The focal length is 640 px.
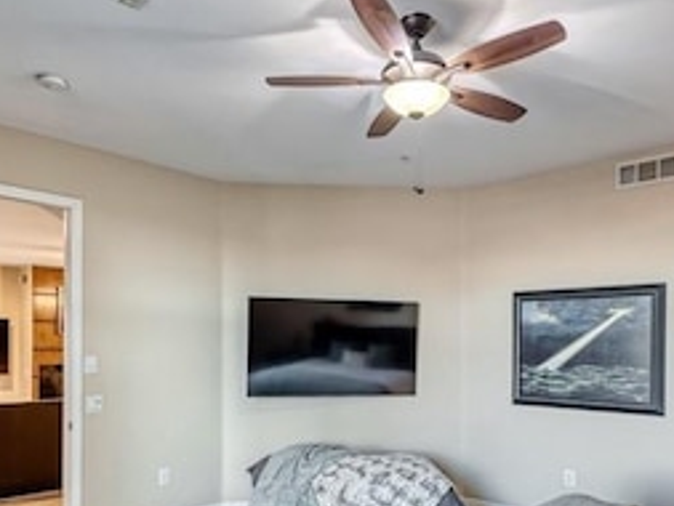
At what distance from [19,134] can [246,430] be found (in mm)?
2533

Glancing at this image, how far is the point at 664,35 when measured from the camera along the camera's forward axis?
107 inches

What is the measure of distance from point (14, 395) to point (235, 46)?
8591mm

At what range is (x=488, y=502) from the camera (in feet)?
15.9

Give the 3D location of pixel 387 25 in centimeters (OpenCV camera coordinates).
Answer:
(19, -73, 225)

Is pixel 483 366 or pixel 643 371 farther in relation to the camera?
pixel 483 366

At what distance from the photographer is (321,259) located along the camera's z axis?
5.27 metres

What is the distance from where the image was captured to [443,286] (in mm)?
5290

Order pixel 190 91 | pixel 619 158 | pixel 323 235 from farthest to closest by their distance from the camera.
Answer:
1. pixel 323 235
2. pixel 619 158
3. pixel 190 91

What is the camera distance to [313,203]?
533 centimetres

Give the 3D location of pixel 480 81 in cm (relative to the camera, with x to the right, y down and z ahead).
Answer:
(74, -82, 329)

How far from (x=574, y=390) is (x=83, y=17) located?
12.1 ft

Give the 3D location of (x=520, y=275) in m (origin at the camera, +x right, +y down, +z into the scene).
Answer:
(1.46, 0.21, 4.90)

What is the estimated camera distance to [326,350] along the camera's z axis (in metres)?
5.04

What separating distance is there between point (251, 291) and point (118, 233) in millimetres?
1074

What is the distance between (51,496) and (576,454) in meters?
4.55

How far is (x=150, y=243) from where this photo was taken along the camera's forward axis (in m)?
4.82

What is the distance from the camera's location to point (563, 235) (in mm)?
4689

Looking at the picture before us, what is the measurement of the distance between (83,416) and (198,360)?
94cm

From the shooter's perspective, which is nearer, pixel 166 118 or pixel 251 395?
pixel 166 118

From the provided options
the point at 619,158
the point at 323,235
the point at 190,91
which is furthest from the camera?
the point at 323,235

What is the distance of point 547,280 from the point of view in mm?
4716
